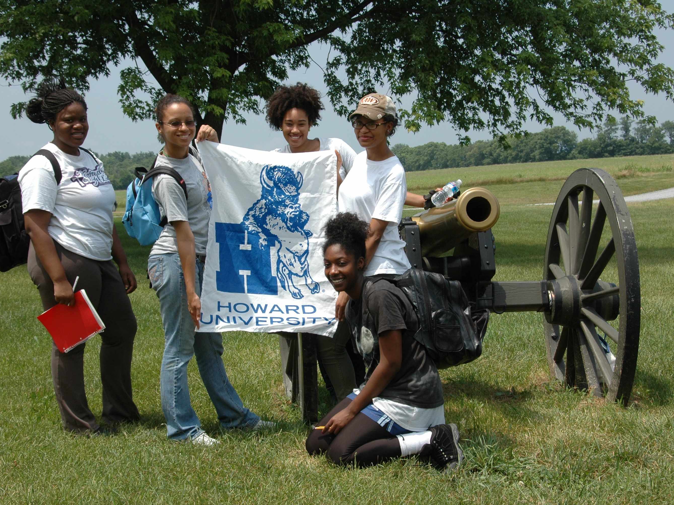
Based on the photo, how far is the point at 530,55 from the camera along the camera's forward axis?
13035 millimetres

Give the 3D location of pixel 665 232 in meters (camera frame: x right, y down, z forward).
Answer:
(8.95, -0.54, 18.41)

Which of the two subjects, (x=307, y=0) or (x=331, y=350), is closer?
(x=331, y=350)

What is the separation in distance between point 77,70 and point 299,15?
16.5ft

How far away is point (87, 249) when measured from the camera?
12.7 feet

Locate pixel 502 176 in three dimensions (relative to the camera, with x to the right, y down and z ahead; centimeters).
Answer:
(1226, -560, 4980)

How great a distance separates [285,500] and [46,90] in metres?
2.65

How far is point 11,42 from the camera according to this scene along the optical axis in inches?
471

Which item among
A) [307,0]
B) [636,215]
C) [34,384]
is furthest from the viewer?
[636,215]

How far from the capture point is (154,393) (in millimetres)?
4968

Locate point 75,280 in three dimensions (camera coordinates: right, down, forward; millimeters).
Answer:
(-1493, 161, 3818)

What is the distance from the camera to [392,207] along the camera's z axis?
3546 millimetres

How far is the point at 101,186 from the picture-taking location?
397 cm

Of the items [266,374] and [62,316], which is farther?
[266,374]

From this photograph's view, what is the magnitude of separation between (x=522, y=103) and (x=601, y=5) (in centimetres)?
287

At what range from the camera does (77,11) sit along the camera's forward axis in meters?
11.6

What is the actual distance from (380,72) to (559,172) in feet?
132

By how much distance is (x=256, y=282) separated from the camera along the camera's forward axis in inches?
163

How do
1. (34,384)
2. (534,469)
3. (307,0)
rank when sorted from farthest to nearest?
(307,0), (34,384), (534,469)

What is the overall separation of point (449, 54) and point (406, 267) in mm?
11291

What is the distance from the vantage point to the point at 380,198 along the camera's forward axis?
11.8 ft

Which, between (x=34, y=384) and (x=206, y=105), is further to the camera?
(x=206, y=105)

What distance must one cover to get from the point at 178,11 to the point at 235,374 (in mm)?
8823
